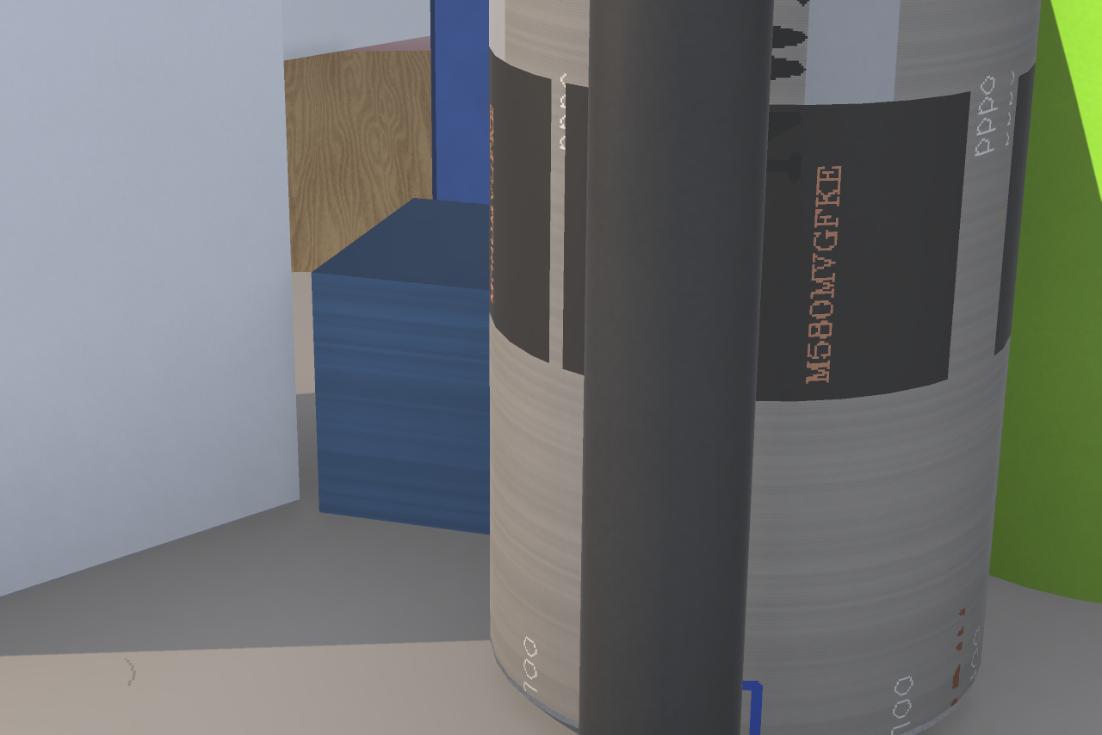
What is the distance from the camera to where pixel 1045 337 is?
28.8 cm

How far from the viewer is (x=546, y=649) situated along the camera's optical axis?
0.835 feet

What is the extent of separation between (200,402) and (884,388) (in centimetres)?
11.9

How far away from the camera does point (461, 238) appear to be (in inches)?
12.93

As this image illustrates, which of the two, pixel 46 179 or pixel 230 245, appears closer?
pixel 46 179

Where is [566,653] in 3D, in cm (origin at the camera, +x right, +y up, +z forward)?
(0.2, -3.5, 25.2)

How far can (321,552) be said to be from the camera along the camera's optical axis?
0.31m

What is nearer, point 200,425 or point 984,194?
point 984,194

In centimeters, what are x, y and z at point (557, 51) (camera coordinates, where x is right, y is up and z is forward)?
(0.1, 3.5, 22.8)

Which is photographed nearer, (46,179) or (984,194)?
(984,194)

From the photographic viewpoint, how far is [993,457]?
0.828ft

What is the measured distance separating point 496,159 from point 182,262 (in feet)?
0.24

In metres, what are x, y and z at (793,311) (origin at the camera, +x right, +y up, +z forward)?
(0.027, 0.006, 0.227)

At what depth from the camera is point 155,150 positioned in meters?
0.29

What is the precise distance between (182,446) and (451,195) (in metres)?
2.64

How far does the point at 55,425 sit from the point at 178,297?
2.6 centimetres

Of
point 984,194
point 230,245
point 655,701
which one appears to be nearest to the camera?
point 655,701

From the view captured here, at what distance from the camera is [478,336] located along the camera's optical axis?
0.31 meters

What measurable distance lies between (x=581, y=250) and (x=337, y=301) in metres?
0.09

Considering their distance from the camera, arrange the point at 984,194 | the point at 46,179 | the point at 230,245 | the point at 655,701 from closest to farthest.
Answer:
the point at 655,701
the point at 984,194
the point at 46,179
the point at 230,245

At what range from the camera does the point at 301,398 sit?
1.221ft

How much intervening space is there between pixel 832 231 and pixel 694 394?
0.113 feet

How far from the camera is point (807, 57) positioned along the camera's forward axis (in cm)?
21.7
